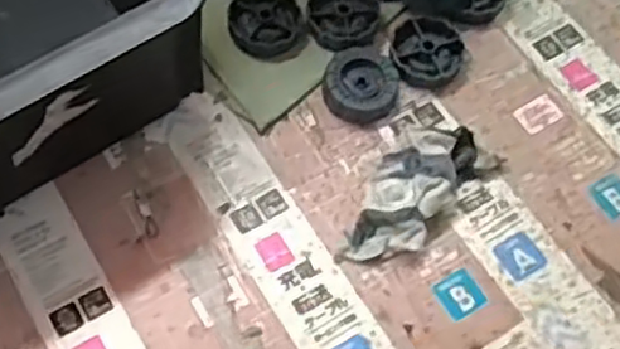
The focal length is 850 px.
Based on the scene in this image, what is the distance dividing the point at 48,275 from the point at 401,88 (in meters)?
0.202

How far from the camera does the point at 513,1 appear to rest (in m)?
0.475

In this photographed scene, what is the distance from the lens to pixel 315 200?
41.7 centimetres

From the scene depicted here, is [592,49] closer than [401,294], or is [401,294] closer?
[401,294]

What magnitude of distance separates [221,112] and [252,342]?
11.9 cm

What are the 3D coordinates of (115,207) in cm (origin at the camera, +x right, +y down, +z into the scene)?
(-9.5, 1.6, 40.9)

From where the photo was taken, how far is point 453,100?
444mm

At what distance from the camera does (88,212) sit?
1.335ft

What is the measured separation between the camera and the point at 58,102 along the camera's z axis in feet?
1.172

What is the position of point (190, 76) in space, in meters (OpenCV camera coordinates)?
(-0.059, -0.048, 0.413)

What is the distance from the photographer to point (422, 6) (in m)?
0.458

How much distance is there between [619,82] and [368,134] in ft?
0.450

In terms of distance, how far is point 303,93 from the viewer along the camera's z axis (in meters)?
0.438

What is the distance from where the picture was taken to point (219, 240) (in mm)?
405

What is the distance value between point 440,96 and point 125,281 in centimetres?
18.6

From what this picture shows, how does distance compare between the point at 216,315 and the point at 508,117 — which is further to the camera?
the point at 508,117

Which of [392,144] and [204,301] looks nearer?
[204,301]

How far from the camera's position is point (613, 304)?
40.0cm

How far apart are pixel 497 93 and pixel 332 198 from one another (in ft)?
0.352

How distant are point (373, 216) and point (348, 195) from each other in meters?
0.021

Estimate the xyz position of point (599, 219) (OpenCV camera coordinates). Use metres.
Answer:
(0.140, 0.022, 0.418)
